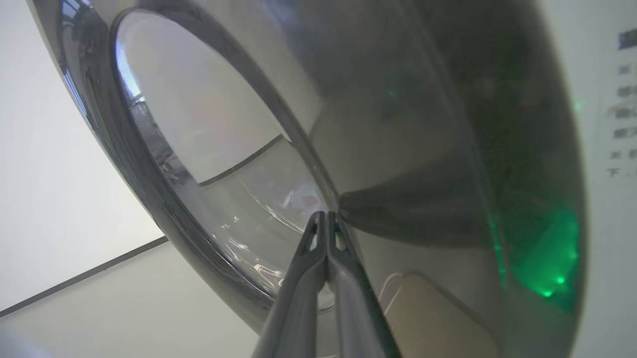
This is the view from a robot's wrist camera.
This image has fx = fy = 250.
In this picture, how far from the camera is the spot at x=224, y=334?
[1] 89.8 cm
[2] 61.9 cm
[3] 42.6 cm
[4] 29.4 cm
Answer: 2
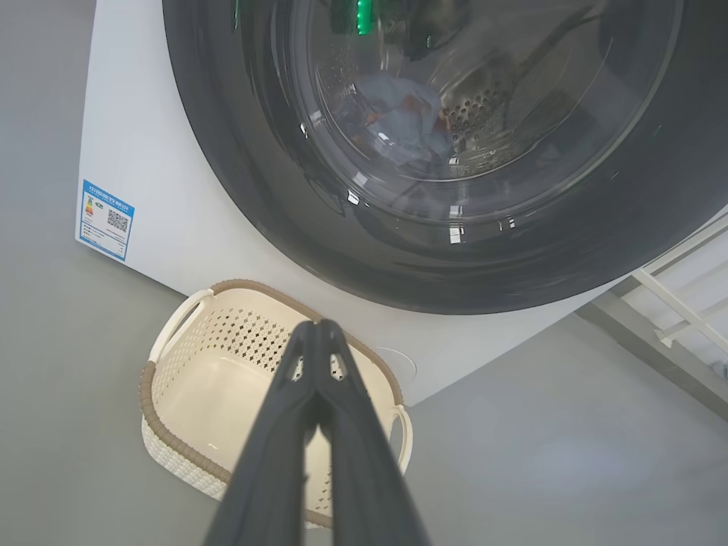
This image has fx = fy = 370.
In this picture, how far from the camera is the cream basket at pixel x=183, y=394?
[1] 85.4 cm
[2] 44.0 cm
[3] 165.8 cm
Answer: 2
